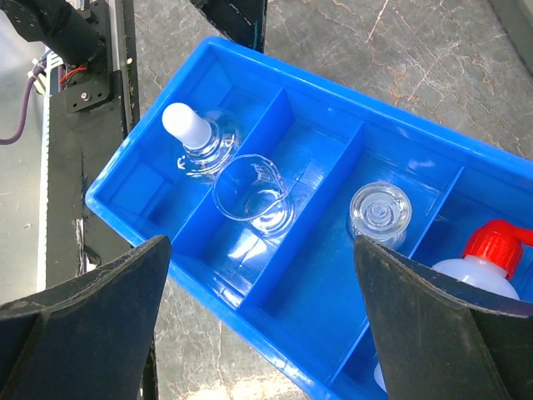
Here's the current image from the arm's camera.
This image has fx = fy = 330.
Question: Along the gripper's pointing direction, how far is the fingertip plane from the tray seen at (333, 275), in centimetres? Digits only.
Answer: 5.7

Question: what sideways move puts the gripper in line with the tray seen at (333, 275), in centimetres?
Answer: 6.4 to the right

